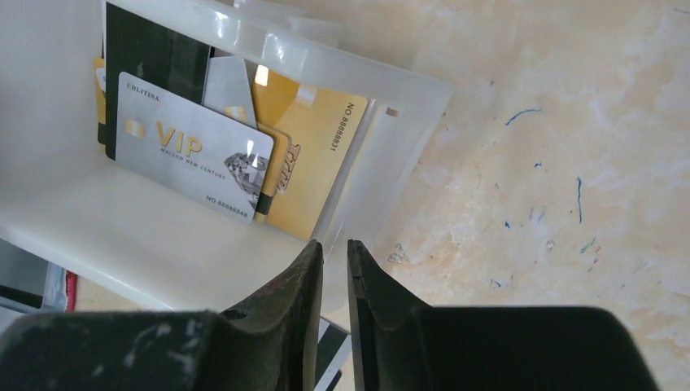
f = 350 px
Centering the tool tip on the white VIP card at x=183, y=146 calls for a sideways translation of 8.5 cm to the left.
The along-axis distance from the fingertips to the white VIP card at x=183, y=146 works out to 6.6 cm.
